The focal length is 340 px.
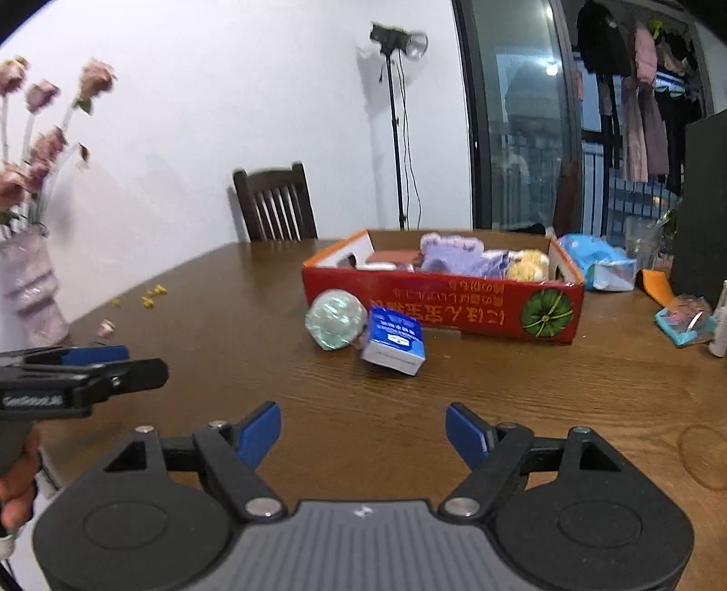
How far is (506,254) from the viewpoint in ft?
1.366

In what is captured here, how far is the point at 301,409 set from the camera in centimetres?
27.9

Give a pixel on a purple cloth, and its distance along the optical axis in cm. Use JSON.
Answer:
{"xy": [455, 257], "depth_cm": 44.5}

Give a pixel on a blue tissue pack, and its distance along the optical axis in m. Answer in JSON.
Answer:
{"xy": [600, 264], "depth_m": 0.416}

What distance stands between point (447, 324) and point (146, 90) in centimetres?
95.0

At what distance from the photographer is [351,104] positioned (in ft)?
5.179

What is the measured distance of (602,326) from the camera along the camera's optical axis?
345mm

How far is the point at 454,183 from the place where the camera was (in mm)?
1790

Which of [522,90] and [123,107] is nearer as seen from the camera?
[123,107]

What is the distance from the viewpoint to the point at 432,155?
174.0 cm

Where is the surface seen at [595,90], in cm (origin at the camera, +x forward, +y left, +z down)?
(197.9, -214.7, -221.6)

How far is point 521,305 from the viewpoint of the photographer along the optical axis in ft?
1.052

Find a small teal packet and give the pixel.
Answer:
[682, 326]

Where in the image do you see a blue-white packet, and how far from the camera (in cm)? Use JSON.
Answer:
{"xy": [395, 343], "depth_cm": 29.4}

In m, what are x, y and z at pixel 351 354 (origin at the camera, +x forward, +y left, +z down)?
(0.349, 0.014, 0.027)

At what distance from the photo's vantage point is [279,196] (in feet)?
3.757

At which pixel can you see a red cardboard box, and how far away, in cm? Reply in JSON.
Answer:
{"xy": [455, 309], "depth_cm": 35.2}

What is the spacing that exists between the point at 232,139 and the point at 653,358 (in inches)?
47.30

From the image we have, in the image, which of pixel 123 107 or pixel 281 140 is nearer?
pixel 123 107

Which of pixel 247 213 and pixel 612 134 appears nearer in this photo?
pixel 247 213

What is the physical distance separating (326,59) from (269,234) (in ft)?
3.423

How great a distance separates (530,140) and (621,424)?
2019mm

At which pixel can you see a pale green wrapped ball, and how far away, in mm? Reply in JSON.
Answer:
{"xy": [336, 318], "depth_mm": 339}
